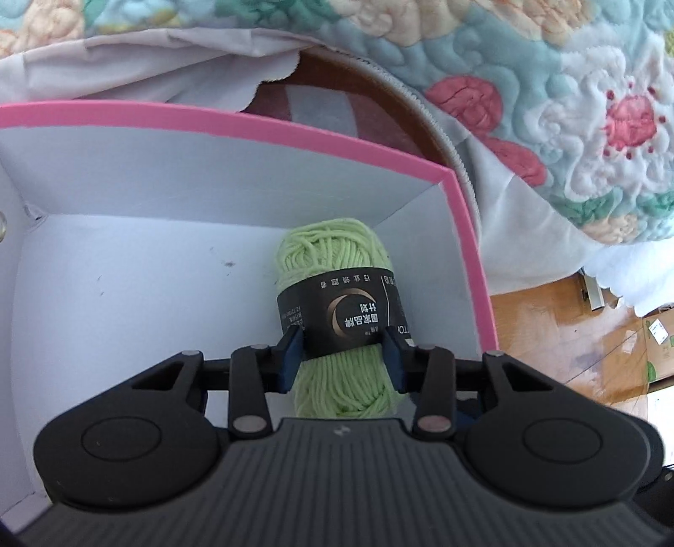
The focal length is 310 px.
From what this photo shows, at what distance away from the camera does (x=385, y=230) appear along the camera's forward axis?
0.743ft

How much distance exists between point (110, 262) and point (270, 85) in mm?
175

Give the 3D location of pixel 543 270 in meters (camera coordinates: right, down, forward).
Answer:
(0.199, 0.010, 0.262)

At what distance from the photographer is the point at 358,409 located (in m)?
0.139

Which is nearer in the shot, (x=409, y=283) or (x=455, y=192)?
(x=455, y=192)

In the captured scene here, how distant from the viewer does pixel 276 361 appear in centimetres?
10.2

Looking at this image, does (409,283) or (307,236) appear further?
(409,283)

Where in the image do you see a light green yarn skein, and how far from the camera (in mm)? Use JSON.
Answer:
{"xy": [337, 294], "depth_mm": 147}

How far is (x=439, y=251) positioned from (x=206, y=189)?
0.147 metres

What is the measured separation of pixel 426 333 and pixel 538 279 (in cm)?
18.2

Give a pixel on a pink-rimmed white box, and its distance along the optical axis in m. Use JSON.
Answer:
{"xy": [236, 122], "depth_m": 0.126}

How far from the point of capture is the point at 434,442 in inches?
2.21

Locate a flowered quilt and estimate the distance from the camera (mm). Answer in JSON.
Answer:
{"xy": [547, 84], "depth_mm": 114}

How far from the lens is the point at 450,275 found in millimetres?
183

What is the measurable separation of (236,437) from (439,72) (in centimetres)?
17.7

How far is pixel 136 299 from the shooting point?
170 millimetres

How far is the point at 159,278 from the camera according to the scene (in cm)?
18.2

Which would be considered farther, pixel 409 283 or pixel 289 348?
pixel 409 283

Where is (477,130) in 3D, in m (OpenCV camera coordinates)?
(0.084, -0.079, 0.167)

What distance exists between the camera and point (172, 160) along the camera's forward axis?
13.9 centimetres
